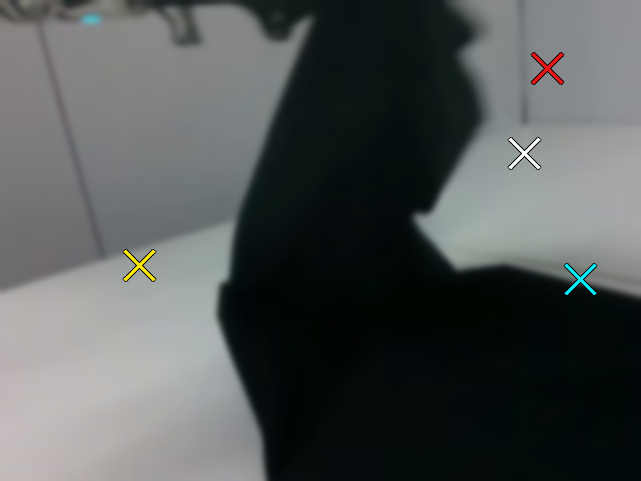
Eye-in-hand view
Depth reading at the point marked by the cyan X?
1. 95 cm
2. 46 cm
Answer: 2.
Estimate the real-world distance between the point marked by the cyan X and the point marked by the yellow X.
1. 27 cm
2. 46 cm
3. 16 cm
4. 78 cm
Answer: 2.
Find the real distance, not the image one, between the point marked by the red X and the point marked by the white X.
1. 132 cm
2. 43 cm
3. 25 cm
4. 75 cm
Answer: 3.
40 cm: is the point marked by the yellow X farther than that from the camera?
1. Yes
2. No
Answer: 1.
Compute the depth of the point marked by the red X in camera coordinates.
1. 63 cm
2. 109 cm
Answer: 2.
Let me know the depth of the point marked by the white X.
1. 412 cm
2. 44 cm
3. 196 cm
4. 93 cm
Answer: 4.
